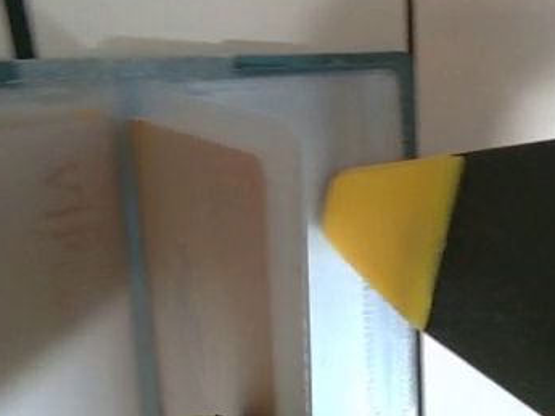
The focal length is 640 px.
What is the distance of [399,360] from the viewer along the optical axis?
0.19 meters

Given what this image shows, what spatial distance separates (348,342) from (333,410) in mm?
20

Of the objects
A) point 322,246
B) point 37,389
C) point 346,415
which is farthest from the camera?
point 346,415

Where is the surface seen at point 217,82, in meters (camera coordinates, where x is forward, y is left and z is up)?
(0.135, 0.012, 0.026)

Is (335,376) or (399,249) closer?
(399,249)

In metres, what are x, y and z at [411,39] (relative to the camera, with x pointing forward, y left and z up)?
(0.171, -0.037, 0.046)

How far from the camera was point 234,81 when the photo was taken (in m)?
0.14

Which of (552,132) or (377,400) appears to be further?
(552,132)

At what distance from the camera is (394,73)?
16.9cm

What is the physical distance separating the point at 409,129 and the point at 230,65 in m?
0.06

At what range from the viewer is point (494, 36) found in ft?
0.64

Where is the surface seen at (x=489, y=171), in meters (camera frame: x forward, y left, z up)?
(0.117, -0.040, 0.007)

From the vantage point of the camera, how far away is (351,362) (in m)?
0.18

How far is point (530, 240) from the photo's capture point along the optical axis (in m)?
0.12

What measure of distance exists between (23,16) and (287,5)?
2.22 inches

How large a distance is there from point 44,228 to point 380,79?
0.314 ft

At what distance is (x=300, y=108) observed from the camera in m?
0.15

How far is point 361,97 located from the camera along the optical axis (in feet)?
0.53

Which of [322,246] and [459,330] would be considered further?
[322,246]

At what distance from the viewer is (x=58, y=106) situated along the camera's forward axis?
110mm

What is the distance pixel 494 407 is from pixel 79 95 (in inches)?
7.84

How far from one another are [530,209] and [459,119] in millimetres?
83

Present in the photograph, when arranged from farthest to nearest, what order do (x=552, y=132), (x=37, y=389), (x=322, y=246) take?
(x=552, y=132) → (x=322, y=246) → (x=37, y=389)
